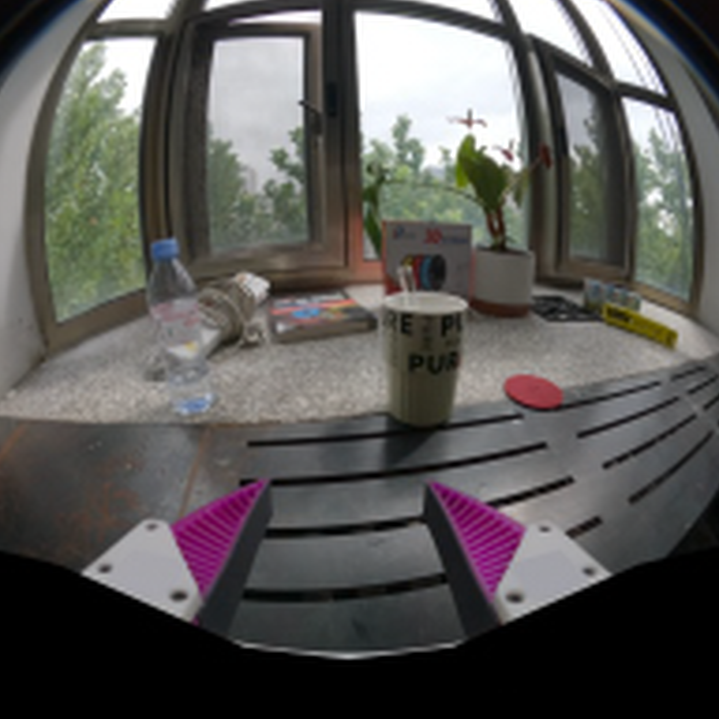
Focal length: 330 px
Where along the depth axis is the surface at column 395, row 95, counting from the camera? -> roughly 807 millimeters
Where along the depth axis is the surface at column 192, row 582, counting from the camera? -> roughly 66 millimeters
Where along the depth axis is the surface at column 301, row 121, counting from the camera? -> roughly 820 millimeters
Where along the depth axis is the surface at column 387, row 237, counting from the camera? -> roughly 684 millimeters
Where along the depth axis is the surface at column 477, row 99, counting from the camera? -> roughly 828 millimeters
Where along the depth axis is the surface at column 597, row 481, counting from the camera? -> roughly 247 millimeters
